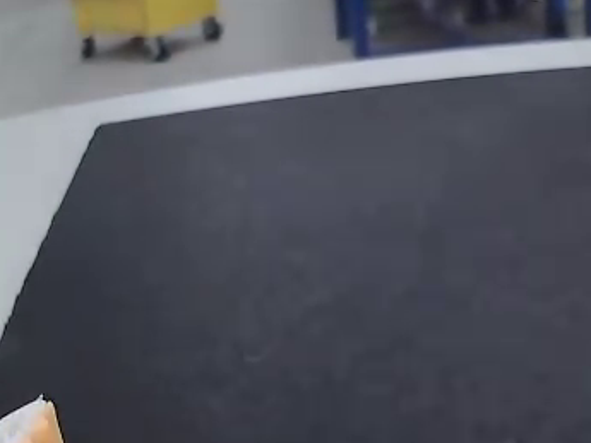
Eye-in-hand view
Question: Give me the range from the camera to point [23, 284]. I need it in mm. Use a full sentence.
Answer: The camera is separated from point [23, 284] by 647 millimeters.

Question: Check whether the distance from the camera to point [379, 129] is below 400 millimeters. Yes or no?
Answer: No.

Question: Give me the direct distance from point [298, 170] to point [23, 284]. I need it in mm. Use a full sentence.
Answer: A straight line from point [298, 170] to point [23, 284] would be 249 millimeters long.

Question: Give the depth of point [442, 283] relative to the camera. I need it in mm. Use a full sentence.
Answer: The estimated depth of point [442, 283] from the camera is 567 millimeters.

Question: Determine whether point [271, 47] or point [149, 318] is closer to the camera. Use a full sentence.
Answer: Between point [271, 47] and point [149, 318], the one that comes first in depth is point [149, 318].

